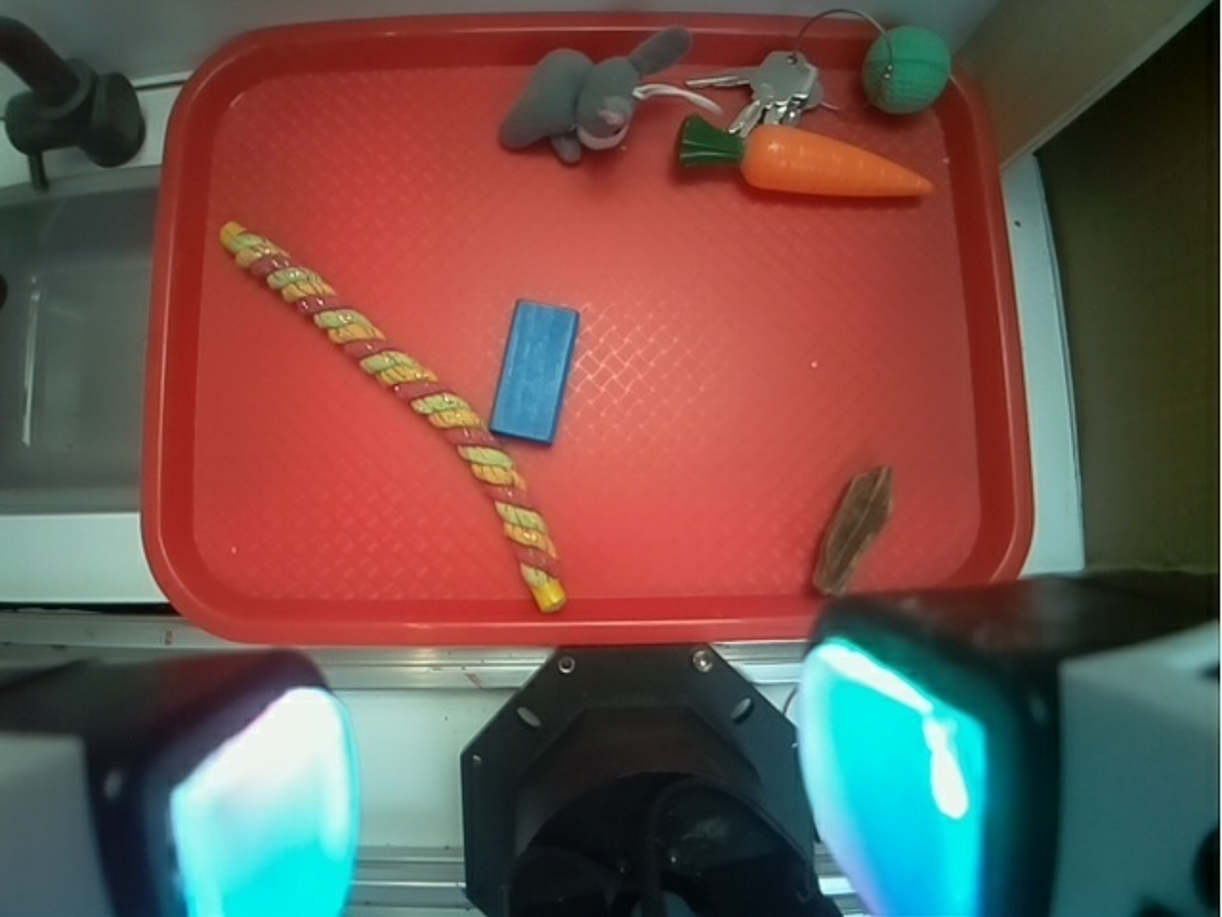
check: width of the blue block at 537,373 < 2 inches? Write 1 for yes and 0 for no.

1

